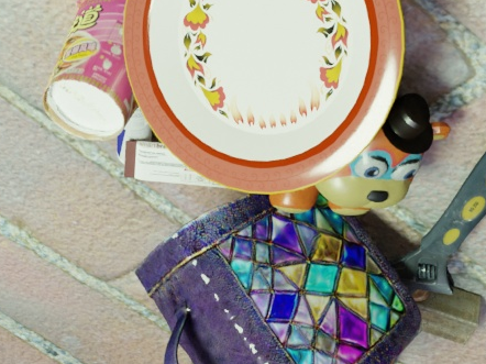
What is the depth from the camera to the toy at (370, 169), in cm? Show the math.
Opposite edges: (281, 212), (425, 100)
Real span across the view ≈ 15.2 cm
Apparent span = √((425 − 281)² + (212 − 100)²) = 182 px
Focal length ≈ 1010 px
Distance = focal length × real span ÷ apparent span = 1010 × 15.2 ÷ 182 = 84.4 cm
